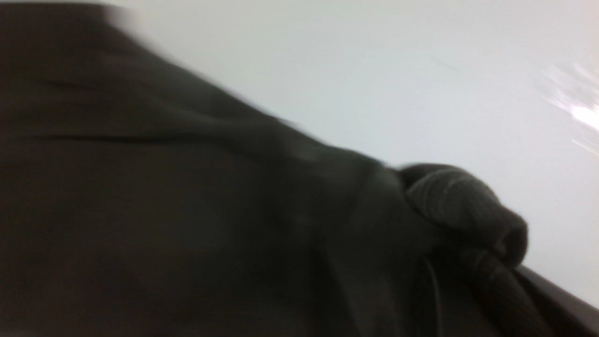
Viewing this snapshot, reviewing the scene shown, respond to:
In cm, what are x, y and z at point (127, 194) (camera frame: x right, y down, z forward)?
(-10.9, 1.1, 25.5)

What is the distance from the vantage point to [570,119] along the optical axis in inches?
9.71

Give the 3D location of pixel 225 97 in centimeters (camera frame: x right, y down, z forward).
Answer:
(-5.3, -5.0, 27.1)

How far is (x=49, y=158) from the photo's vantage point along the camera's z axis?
10.19 inches

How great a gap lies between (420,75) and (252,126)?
4.19 inches

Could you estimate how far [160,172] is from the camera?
25.8cm

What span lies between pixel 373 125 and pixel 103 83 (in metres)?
0.170

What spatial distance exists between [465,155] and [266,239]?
129 mm

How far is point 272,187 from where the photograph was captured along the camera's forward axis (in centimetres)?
25.4

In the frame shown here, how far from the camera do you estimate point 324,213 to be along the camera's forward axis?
0.245 meters

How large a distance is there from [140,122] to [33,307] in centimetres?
12.2

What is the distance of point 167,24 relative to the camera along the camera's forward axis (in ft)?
0.904

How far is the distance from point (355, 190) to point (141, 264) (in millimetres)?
131

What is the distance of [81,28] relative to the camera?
0.270 meters

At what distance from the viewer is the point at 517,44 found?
249 mm

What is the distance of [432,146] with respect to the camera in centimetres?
25.7

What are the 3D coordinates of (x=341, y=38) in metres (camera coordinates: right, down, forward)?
(0.021, -0.085, 0.262)

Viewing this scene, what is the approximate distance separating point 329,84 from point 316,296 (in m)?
0.128
